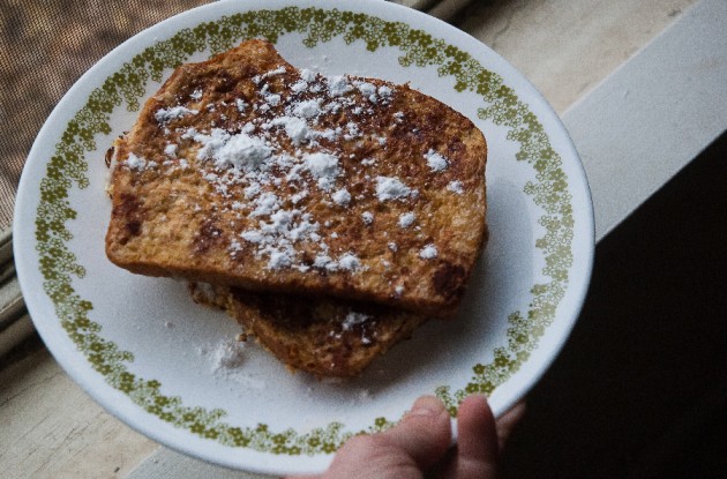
(1) What's the distance to the french toast slice at pixel (x=300, y=186) from the camera position?
Solution: Around 42.9 centimeters.
(2) How long do you think the french toast slice at pixel (x=300, y=186) is?
Solution: Around 13.3 centimeters.
